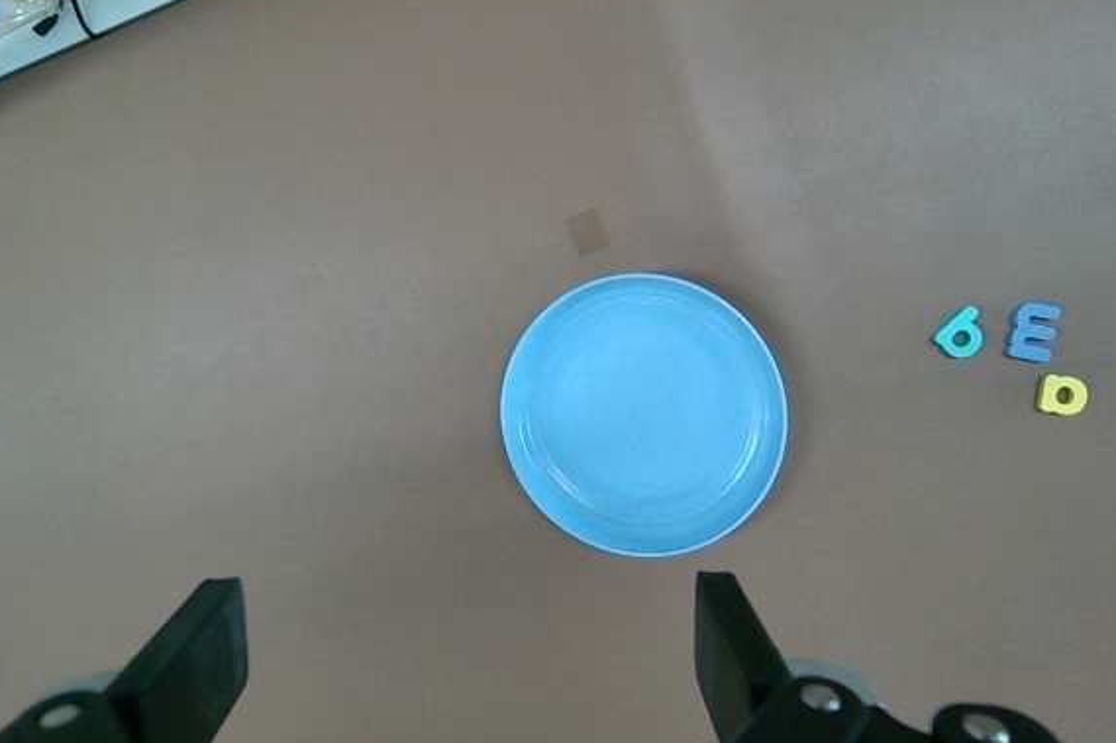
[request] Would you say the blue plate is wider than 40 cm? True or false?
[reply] false
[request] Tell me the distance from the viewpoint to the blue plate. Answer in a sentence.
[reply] The camera is separated from the blue plate by 54.4 cm.
